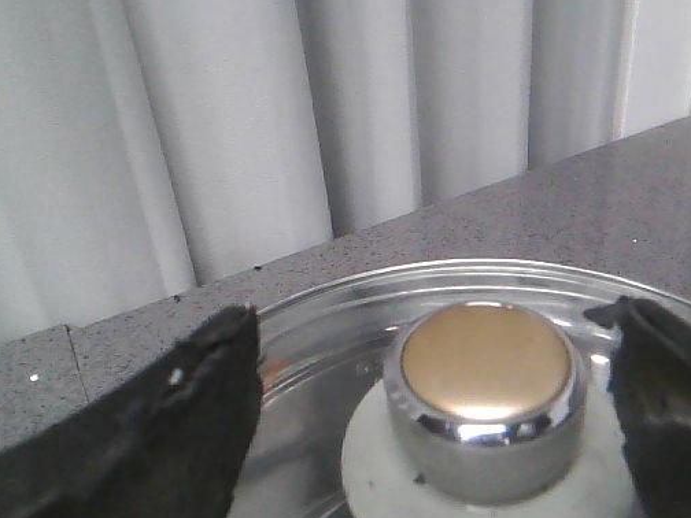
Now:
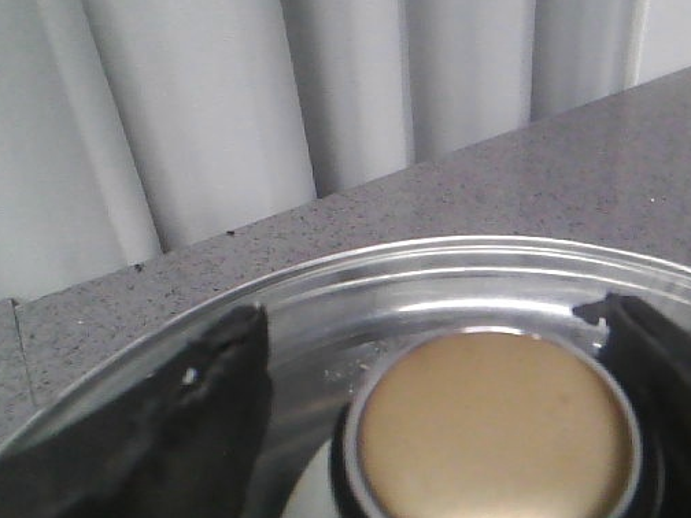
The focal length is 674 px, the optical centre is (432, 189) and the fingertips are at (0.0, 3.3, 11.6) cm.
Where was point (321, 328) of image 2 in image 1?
[339, 337]
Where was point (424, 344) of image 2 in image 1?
[438, 313]
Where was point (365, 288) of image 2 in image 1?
[378, 303]
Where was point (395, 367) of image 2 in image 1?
[419, 327]
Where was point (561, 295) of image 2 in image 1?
[552, 307]
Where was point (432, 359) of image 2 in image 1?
[445, 321]
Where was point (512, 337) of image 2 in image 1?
[496, 307]
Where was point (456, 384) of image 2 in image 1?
[458, 332]
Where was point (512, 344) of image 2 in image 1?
[497, 310]
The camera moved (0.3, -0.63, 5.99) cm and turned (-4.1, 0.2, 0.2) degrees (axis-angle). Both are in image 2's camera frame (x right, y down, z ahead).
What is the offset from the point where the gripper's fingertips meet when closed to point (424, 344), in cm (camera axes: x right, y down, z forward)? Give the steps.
Same point in image 1: (438, 313)
Lens distortion: small
Corrected for the turn = (438, 313) rotated by (4.1, -0.2, -0.2) degrees = (436, 264)
Parallax in y = 264 − 344 = -80 px
Pixels from centre = 264 − 189 = 75 px
Depth = (focal length × move down − pixels from centre × move ahead) / parallax = (674 × (-0.63) − 75 × 5.99) / (-80) = (-424.62 − 449.25) / (-80) = -873.87 / (-80) = 10.9 cm
Right of the camera = (x − centre x) × depth / focal length = (424 − 432) × 10.9 / 674 = -0.1 cm
Down from the camera = (y − centre y) × depth / focal length = (344 − 189) × 10.9 / 674 = 2.5 cm
From the fingertips = (right, down, depth) − fingertips = (-0.1, 2.5, 10.9) − (0.0, 3.3, 11.6) = (-0.1, -0.8, -0.7) cm
Would the fingertips close on that exact spot? yes
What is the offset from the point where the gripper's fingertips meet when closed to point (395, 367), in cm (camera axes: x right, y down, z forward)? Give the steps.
Same point in image 1: (419, 327)
Lens distortion: small
Corrected for the turn = (419, 327) rotated by (4.1, -0.2, -0.2) degrees = (417, 277)
Parallax in y = 277 − 367 = -90 px
Pixels from centre = 277 − 189 = 88 px
Depth = (focal length × move down − pixels from centre × move ahead) / parallax = (674 × (-0.63) − 88 × 5.99) / (-90) = (-424.62 − 527.12) / (-90) = -951.74 / (-90) = 10.6 cm
Right of the camera = (x − centre x) × depth / focal length = (395 − 432) × 10.6 / 674 = -0.6 cm
Down from the camera = (y − centre y) × depth / focal length = (367 − 189) × 10.6 / 674 = 2.8 cm
From the fingertips = (right, down, depth) − fingertips = (-0.6, 2.8, 10.6) − (0.0, 3.3, 11.6) = (-0.6, -0.5, -1.0) cm
Would the fingertips close on that exact spot? yes
